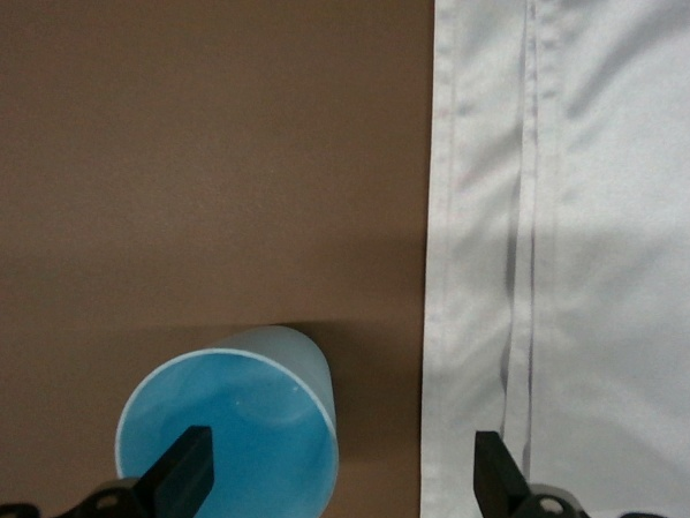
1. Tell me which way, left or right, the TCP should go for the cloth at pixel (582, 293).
Hmm, right.
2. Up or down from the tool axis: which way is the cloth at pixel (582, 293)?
Shift up.
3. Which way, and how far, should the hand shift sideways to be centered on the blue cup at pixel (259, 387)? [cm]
It comes to 4.8 cm to the left.
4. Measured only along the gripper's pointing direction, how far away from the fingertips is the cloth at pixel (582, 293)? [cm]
Around 6.6 cm to go.
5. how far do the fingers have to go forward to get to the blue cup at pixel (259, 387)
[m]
Estimated 0.067 m.
